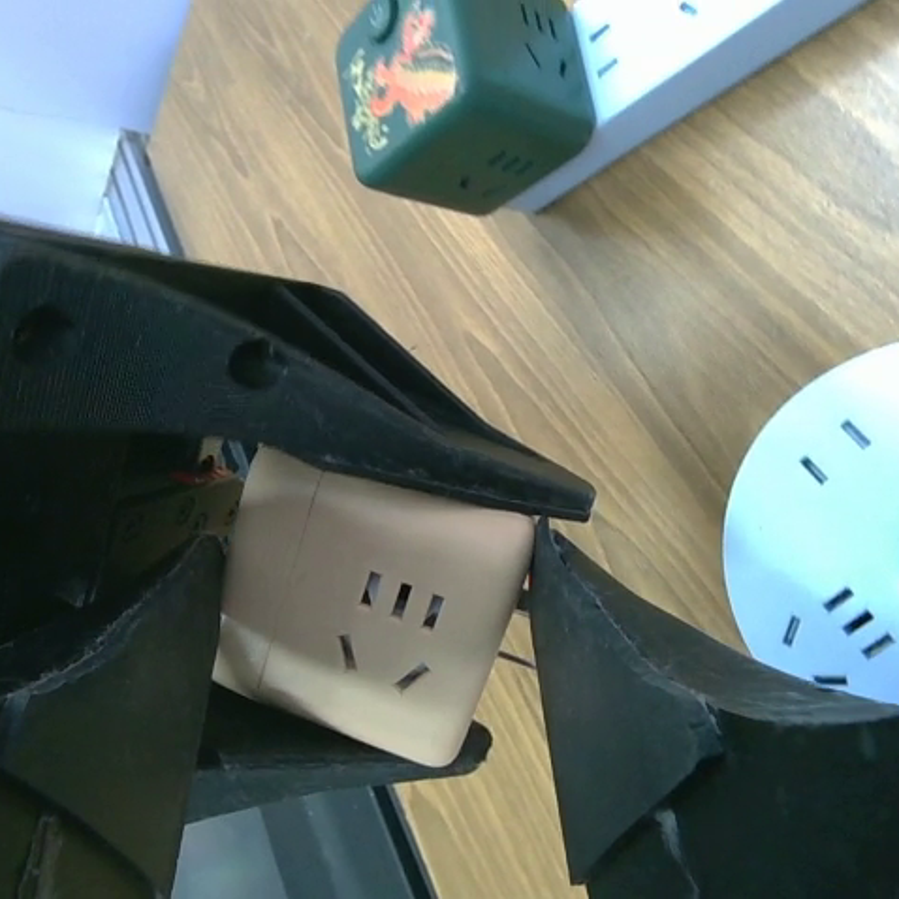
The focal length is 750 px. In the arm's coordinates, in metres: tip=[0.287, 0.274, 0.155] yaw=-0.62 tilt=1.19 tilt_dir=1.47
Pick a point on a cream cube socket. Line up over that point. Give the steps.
Cream cube socket: pixel (369, 599)
Where the gripper would land: (378, 548)
Gap right in the picture ≈ 0.008 m
Gap up in the picture ≈ -0.009 m
Picture right, in the arm's axes = (cos(yaw), sin(yaw)) = (cos(-0.62), sin(-0.62)) = (0.814, -0.581)
Picture up, in the arm's axes = (-sin(yaw), cos(yaw)) = (0.581, 0.814)
Move = gap right × picture right + gap up × picture up = 0.008 × (0.814, -0.581) + (-0.009) × (0.581, 0.814) = (0.001, -0.012) m
New position = tip + move = (0.287, 0.274) + (0.001, -0.012) = (0.288, 0.262) m
Distance to move = √(0.001² + (-0.012)²) = 0.012 m
Lined up already (within 0.02 m)? 0.012 < 0.02, so yes
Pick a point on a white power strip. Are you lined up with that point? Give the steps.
White power strip: pixel (661, 53)
Where the gripper would land: (378, 548)
Gap right in the picture ≈ 0.007 m
Gap up in the picture ≈ 0.138 m
Picture right, in the arm's axes = (cos(yaw), sin(yaw)) = (cos(-0.62), sin(-0.62)) = (0.814, -0.581)
Picture up, in the arm's axes = (-sin(yaw), cos(yaw)) = (0.581, 0.814)
Move = gap right × picture right + gap up × picture up = 0.007 × (0.814, -0.581) + 0.138 × (0.581, 0.814) = (0.086, 0.108) m
New position = tip + move = (0.287, 0.274) + (0.086, 0.108) = (0.373, 0.382) m
Distance to move = √(0.086² + 0.108²) = 0.138 m
Lined up (within 0.02 m)? 0.138 ≥ 0.02, so no
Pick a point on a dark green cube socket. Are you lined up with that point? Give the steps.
Dark green cube socket: pixel (465, 91)
Where the gripper would land: (378, 548)
Gap right in the picture ≈ -0.018 m (measured in the arm's xy plane; from this camera angle, the point appears right of the landing spot)
Gap up in the picture ≈ 0.120 m
Picture right, in the arm's axes = (cos(yaw), sin(yaw)) = (cos(-0.62), sin(-0.62)) = (0.814, -0.581)
Picture up, in the arm's axes = (-sin(yaw), cos(yaw)) = (0.581, 0.814)
Move = gap right × picture right + gap up × picture up = -0.018 × (0.814, -0.581) + 0.120 × (0.581, 0.814) = (0.055, 0.108) m
New position = tip + move = (0.287, 0.274) + (0.055, 0.108) = (0.342, 0.382) m
Distance to move = √(0.055² + 0.108²) = 0.121 m
Lined up (within 0.02 m)? 0.121 ≥ 0.02, so no
